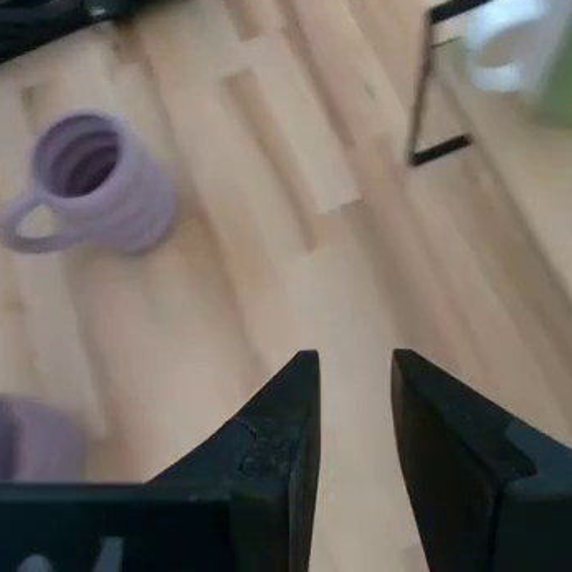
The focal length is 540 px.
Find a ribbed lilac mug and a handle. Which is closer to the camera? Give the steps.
Ribbed lilac mug: at (103, 152), depth ≈ 43.5 cm
Handle: at (510, 10), depth ≈ 24.0 cm
Compare the depths: 24.0 < 43.5
Closer to the camera: handle
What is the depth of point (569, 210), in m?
0.294
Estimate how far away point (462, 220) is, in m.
0.454
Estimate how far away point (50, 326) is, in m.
0.473
